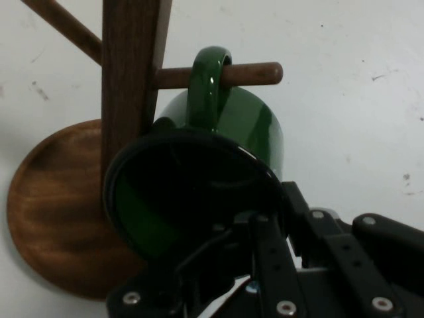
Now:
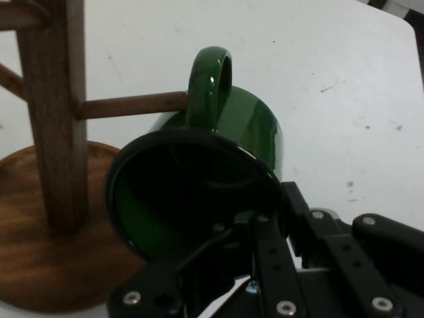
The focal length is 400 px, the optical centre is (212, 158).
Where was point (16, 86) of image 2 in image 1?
[90, 45]
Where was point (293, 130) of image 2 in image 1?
[344, 118]
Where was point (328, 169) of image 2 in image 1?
[383, 161]
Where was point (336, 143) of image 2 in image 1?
[389, 134]
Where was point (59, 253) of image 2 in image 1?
[112, 233]
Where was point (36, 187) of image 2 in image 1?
[88, 164]
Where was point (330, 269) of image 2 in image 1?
on the gripper
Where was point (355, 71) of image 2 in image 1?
[406, 60]
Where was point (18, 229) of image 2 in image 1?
[71, 206]
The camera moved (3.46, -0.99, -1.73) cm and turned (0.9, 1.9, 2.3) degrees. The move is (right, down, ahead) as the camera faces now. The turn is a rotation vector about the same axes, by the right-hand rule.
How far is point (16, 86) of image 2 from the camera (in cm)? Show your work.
Same point in image 1: (90, 45)
Lens distortion: small
Without the rotation = (90, 45) rotated by (-0.9, -1.9, -2.3) degrees = (72, 56)
Parallax in x = 72 - 16 = 56 px
Pixels from centre = 72 - 212 = -140 px
Depth = (focal length * move right - pixels from centre * move ahead) / parallax = (400 * 3.46 - (-140) * (-1.73)) / 56 = (1384 - 242.2) / 56 = 1141.8 / 56 = 20.4 cm
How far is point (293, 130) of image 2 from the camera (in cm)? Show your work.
Same point in image 1: (344, 118)
Lens distortion: small
Without the rotation = (344, 118) rotated by (-0.9, -1.9, -2.3) degrees = (328, 120)
Parallax in x = 328 - 293 = 35 px
Pixels from centre = 328 - 212 = 116 px
Depth = (focal length * move right - pixels from centre * move ahead) / parallax = (400 * 3.46 - 116 * (-1.73)) / 35 = (1384 - (-200.68)) / 35 = 1584.68 / 35 = 45.3 cm
